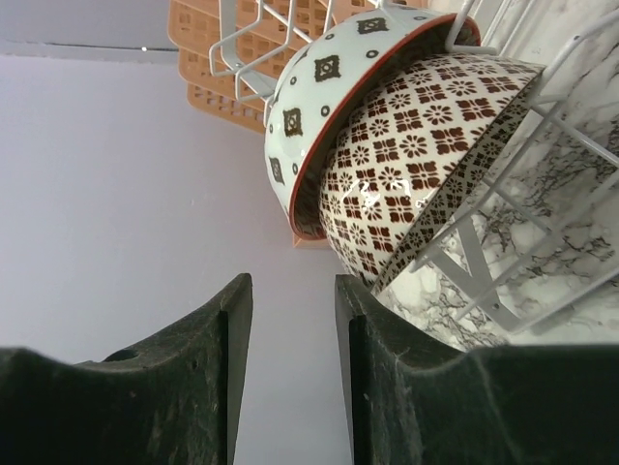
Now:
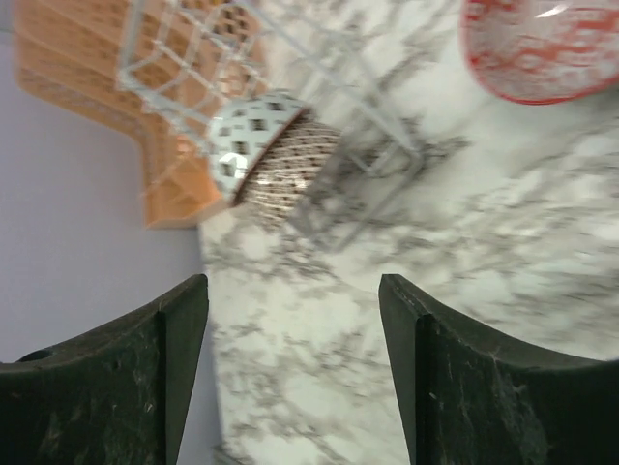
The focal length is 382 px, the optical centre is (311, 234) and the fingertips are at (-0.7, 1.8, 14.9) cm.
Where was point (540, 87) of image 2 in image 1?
out of view
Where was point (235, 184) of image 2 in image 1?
[288, 198]
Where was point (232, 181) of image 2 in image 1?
[285, 193]
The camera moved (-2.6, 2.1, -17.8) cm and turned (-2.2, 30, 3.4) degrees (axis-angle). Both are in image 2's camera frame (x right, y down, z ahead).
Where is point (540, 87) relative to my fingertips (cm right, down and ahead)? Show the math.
In image 1: out of view, so can't triangulate
Depth ≈ 23.4 cm
Right of the camera ≈ 14.2 cm
Down from the camera ≈ -9.1 cm
From the fingertips = (right, down, depth) - fingertips = (14.2, -9.1, 23.4) - (-0.7, 1.8, 14.9) = (14.9, -10.9, 8.5) cm
Is that point where the fingertips would close? no
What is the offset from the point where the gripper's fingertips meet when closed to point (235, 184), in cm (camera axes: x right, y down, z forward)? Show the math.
In image 1: (288, 198)
Lens distortion: small
Without the rotation = (288, 198) rotated by (2.2, -30, -3.4) degrees = (55, 183)
Disparity in x = 55 - 235 = -180 px
Pixels from centre = 55 - 311 = -256 px
Depth = (focal length · move right - pixels from centre · move ahead) / disparity = (382 · (-2.6) - (-256) · (-17.8)) / (-180) = (-993.2 - 4556.8) / (-180) = -5550 / (-180) = 30.8 cm
Right of the camera = (x - centre x) · depth / focal length = (235 - 311) · 30.8 / 382 = -6.1 cm
Down from the camera = (y - centre y) · depth / focal length = (184 - 234) · 30.8 / 382 = -4.0 cm
From the fingertips = (right, down, depth) - fingertips = (-6.1, -4.0, 30.8) - (-0.7, 1.8, 14.9) = (-5.4, -5.8, 15.9) cm
Is that point where the fingertips would close? no
